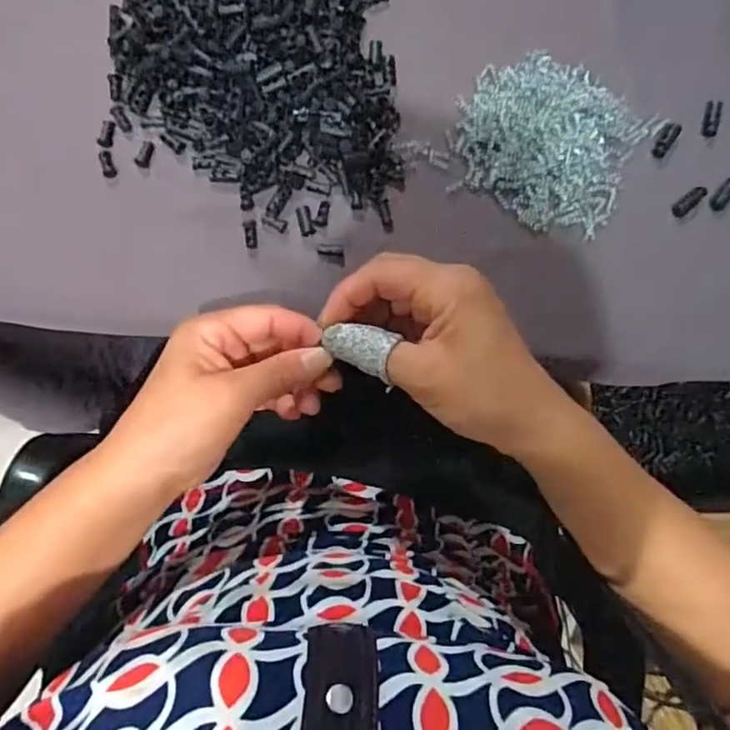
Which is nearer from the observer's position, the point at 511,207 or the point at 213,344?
the point at 213,344

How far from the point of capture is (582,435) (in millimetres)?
294

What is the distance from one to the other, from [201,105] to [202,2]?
0.199 ft

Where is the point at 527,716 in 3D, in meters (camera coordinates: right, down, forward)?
(0.063, 0.135, 0.228)

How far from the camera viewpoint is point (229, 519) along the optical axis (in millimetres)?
402

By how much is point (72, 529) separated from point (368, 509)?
189 mm

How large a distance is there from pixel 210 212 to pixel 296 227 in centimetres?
5.5

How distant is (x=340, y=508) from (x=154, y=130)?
0.905ft

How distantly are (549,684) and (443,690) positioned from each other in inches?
1.94

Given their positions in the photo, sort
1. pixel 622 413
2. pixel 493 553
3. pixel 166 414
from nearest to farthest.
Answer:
1. pixel 166 414
2. pixel 493 553
3. pixel 622 413

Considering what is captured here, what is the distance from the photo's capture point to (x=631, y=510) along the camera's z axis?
0.946 feet

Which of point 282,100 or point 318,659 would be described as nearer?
point 318,659

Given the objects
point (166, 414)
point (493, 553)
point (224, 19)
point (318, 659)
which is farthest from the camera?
point (493, 553)

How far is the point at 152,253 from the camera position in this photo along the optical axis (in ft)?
1.224

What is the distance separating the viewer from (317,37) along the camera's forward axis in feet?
1.249

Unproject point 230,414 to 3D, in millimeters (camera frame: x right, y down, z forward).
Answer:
(-67, 25, 297)

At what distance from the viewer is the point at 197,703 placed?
0.716ft

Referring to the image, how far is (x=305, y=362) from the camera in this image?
314 mm

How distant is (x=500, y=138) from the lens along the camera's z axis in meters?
0.389

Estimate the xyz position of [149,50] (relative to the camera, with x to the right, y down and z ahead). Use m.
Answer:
(-0.135, -0.198, 0.372)

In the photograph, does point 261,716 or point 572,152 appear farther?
point 572,152

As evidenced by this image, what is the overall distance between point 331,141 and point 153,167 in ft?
0.376

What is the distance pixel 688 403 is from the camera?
0.829m
